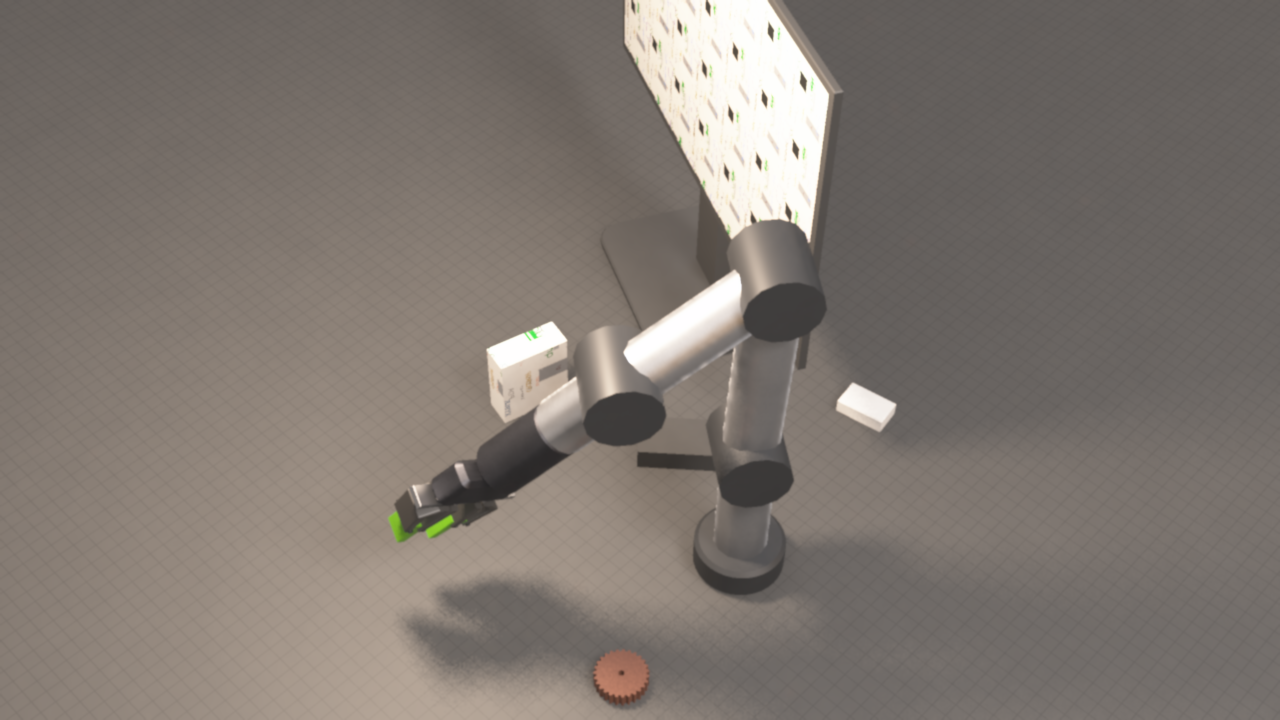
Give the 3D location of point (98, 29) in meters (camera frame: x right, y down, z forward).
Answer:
(-0.689, -0.420, 2.047)

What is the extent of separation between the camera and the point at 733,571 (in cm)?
145.6

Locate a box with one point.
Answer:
[527, 370]

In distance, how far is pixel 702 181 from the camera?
5.393 feet

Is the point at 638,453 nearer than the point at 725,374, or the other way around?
the point at 638,453

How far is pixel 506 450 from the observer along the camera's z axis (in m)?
1.30

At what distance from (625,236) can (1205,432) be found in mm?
644

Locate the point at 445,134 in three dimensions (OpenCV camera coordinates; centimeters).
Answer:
(-23.2, -26.9, 191.8)

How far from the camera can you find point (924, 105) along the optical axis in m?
1.97

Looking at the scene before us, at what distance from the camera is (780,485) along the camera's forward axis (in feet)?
4.50

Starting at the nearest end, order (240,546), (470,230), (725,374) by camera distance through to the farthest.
(240,546)
(725,374)
(470,230)

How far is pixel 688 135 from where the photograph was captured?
165.5 centimetres

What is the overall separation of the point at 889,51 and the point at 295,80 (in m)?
0.74

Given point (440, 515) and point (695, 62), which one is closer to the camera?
point (440, 515)

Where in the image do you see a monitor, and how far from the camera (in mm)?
[730, 138], 1525 mm

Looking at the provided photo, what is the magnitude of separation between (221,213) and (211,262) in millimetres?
80

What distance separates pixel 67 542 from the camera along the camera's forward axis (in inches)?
59.35

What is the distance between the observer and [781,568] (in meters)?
1.49

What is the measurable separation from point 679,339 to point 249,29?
1060mm
